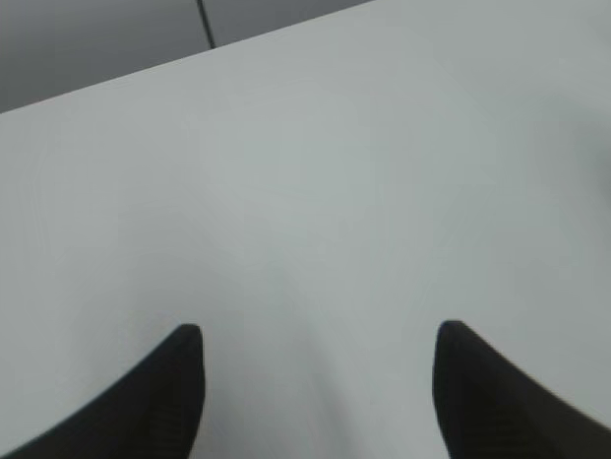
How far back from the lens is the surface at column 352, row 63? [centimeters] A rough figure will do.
Somewhere near 44 centimeters.
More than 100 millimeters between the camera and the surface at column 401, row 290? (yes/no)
Yes.
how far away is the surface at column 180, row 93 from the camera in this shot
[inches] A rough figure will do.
I'd estimate 17 inches.
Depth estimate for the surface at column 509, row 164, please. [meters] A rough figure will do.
Around 0.36 meters.
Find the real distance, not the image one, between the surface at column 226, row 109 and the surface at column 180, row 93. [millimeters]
That's roughly 52 millimeters.
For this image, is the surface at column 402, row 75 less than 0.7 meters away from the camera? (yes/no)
Yes.
